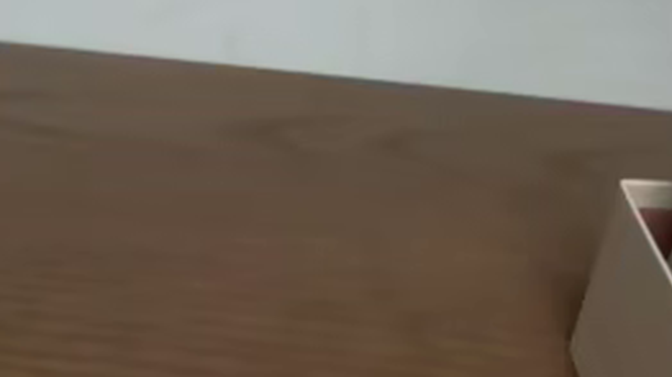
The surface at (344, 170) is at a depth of 50 cm.
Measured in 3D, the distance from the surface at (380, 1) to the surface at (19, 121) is 25 cm.
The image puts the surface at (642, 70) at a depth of 61 cm.
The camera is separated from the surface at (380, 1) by 59 cm.
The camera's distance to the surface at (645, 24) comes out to 59 cm.
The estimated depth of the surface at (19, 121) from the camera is 51 cm.
